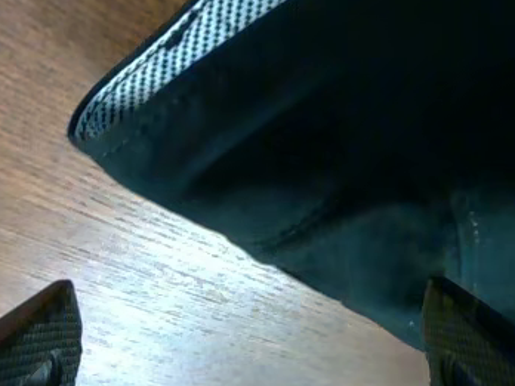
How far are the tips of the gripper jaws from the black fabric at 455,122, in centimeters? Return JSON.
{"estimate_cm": 7.2}
